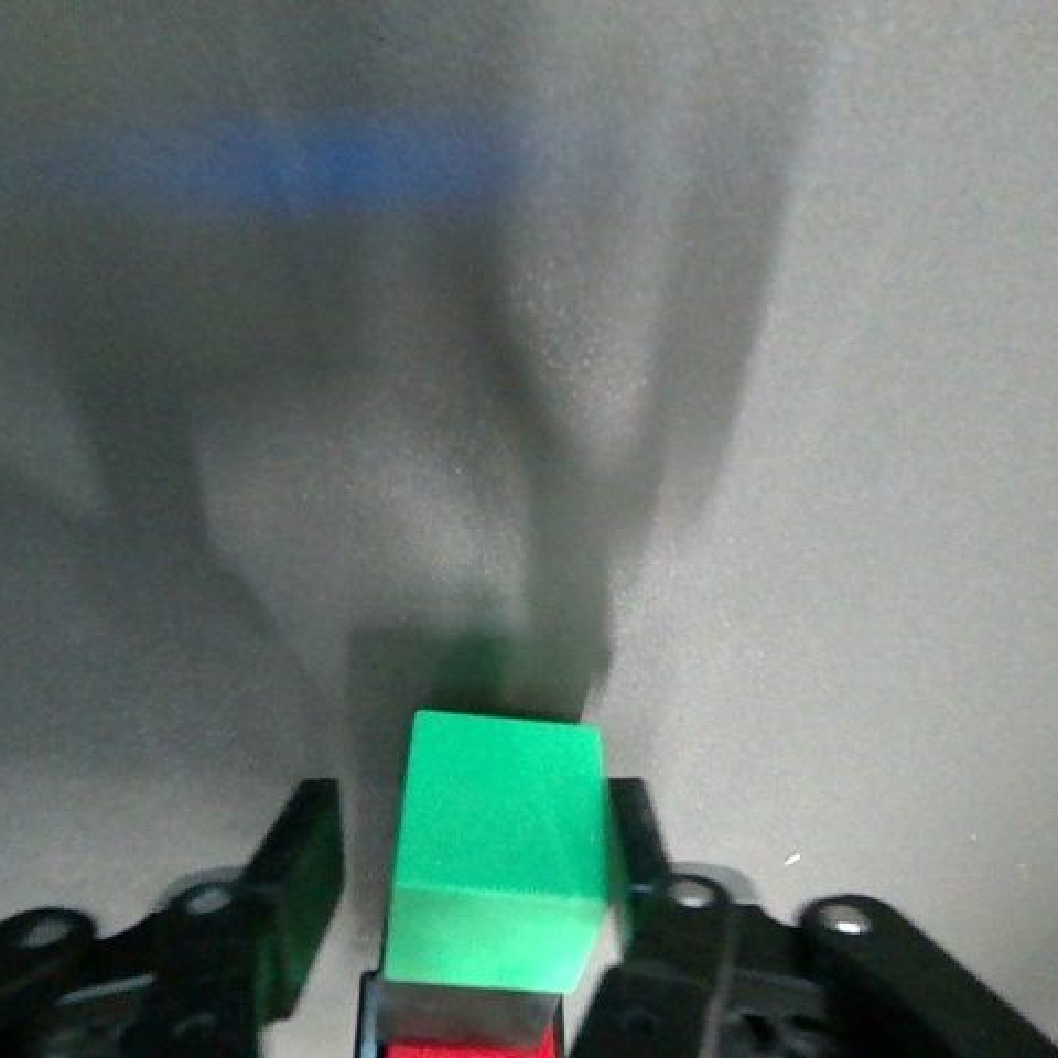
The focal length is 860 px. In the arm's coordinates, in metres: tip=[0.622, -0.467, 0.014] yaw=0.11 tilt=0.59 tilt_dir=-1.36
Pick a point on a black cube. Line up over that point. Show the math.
Black cube: pixel (468, 1012)
Going straight down, the gripper lands at: (473, 861)
Error right in the picture ≈ -0.002 m
Error up in the picture ≈ -0.010 m
Picture right, in the arm's axes = (cos(yaw), sin(yaw)) = (cos(0.11), sin(0.11)) = (0.994, 0.110)
Picture up, in the arm's axes = (-sin(yaw), cos(yaw)) = (-0.110, 0.994)
Move = error right · picture right + error up · picture up = -0.002 · (0.994, 0.110) + (-0.010) · (-0.110, 0.994) = (-0.001, -0.010) m
Goal = tip + move = (0.622, -0.467) + (-0.001, -0.010) = (0.621, -0.477) m
Distance to move = √((-0.001)² + (-0.010)²) = 0.010 m
Lined up before the move (within 0.02 m)? 0.010 < 0.02, so yes
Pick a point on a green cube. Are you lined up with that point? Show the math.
Green cube: pixel (501, 838)
Going straight down, the gripper lands at: (473, 861)
Error right in the picture ≈ 0.006 m
Error up in the picture ≈ 0.028 m
Picture right, in the arm's axes = (cos(yaw), sin(yaw)) = (cos(0.11), sin(0.11)) = (0.994, 0.110)
Picture up, in the arm's axes = (-sin(yaw), cos(yaw)) = (-0.110, 0.994)
Move = error right · picture right + error up · picture up = 0.006 · (0.994, 0.110) + 0.028 · (-0.110, 0.994) = (0.003, 0.028) m
Goal = tip + move = (0.622, -0.467) + (0.003, 0.028) = (0.625, -0.439) m
Distance to move = √(0.003² + 0.028²) = 0.028 m
Lined up (within 0.02 m)? 0.028 ≥ 0.02, so no
